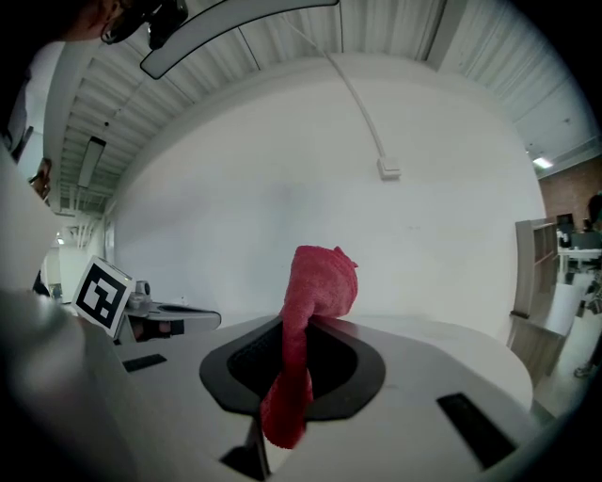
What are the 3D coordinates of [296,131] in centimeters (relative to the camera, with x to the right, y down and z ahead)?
(-2.2, -54.8, 59.6)

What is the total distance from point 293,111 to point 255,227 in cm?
65.9

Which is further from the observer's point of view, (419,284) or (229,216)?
(229,216)

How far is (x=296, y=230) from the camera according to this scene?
581 millimetres

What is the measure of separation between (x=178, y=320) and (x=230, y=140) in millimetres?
920

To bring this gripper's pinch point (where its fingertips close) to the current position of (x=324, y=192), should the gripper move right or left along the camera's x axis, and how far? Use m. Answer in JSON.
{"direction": "right", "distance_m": 0.105}

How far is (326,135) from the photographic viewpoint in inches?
22.29

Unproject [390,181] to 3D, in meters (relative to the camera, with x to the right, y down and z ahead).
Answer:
(0.371, -0.253, 0.505)

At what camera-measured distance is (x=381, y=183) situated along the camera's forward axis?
514mm

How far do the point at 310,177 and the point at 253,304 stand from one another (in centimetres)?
62.6

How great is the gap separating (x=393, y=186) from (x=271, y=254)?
0.590 meters

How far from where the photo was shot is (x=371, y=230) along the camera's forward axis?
51.9cm

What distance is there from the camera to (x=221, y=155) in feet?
2.247

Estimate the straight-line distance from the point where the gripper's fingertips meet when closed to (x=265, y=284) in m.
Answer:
0.534

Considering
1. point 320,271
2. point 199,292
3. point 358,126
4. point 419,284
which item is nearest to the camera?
point 320,271

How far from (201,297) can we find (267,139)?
0.933 m

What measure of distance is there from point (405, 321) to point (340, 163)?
0.678m

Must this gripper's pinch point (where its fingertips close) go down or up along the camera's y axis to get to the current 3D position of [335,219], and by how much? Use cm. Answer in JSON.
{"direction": "up", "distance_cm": 14.2}

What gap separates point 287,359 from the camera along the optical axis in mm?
83

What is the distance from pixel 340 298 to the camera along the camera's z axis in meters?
0.112

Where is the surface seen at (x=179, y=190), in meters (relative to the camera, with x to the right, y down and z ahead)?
(-0.830, -0.351, 0.758)

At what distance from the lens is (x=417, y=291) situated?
46.5 cm

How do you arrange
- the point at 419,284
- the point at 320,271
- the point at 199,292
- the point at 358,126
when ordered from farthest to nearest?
the point at 199,292, the point at 358,126, the point at 419,284, the point at 320,271

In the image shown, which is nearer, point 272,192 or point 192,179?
point 272,192

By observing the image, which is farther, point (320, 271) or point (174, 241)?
point (174, 241)

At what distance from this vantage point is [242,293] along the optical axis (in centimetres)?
62.4

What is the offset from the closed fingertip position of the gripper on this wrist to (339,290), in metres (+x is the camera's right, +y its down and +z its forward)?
(0.038, -0.014, 0.004)
